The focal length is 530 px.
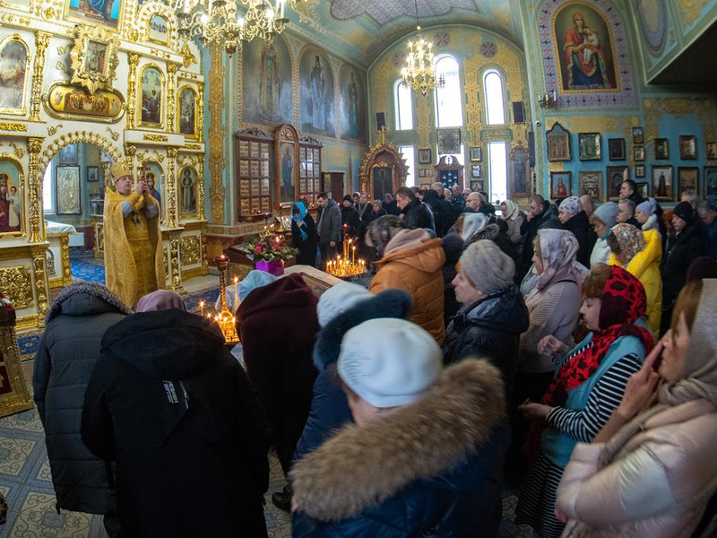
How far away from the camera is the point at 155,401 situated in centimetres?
199

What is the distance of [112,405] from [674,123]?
505 inches

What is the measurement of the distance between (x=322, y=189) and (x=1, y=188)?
1081 centimetres

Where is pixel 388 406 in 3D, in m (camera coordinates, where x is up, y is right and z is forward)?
(-0.34, 0.07, 1.30)

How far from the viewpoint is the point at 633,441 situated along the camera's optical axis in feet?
5.04

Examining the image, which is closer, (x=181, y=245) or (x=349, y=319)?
(x=349, y=319)

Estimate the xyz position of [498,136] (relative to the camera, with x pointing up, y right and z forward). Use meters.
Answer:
(5.11, 5.43, 20.37)

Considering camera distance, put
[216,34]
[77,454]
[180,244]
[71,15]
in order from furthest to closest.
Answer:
1. [180,244]
2. [71,15]
3. [216,34]
4. [77,454]

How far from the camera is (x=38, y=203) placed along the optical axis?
27.3 feet

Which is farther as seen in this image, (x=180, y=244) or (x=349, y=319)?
(x=180, y=244)

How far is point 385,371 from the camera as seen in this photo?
1287 millimetres

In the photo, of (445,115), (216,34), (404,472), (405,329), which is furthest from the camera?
(445,115)

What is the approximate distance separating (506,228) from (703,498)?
5.43m

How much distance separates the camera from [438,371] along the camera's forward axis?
1.32m

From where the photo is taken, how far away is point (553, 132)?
11784 millimetres

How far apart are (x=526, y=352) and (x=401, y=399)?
6.85ft

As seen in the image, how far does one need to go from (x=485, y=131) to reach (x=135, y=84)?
46.8 ft

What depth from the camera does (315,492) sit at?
3.87 feet

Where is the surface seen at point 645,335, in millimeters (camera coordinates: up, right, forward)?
(-271, 1165, 2129)

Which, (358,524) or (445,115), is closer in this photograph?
(358,524)

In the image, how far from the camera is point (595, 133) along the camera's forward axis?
38.4 feet

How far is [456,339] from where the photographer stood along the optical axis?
2687 mm

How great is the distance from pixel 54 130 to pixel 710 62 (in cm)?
1131
